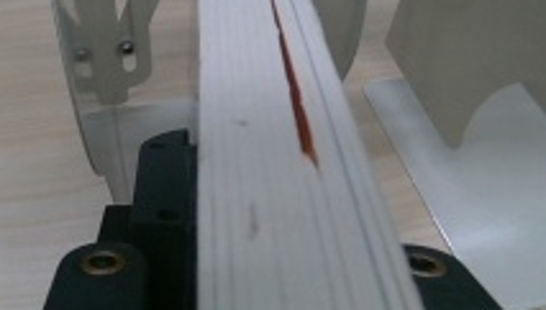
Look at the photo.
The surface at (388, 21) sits 34.9 cm from the camera.
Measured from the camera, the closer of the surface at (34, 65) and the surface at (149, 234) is the surface at (149, 234).
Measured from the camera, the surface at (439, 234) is 25.8 cm away.
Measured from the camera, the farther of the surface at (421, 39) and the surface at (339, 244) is the surface at (421, 39).
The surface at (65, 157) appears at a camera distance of 25.9 cm.
